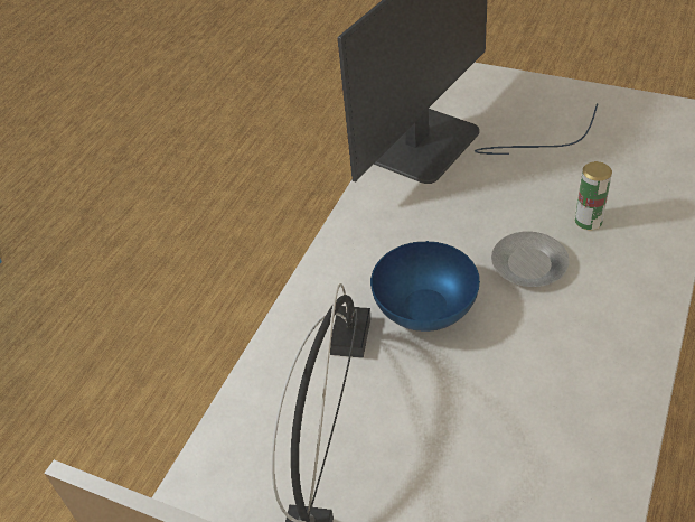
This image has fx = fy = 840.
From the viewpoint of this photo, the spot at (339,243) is 1.65 meters away.
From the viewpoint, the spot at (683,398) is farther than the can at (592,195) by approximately 0.82 meters.
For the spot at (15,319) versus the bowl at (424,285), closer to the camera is the bowl at (424,285).
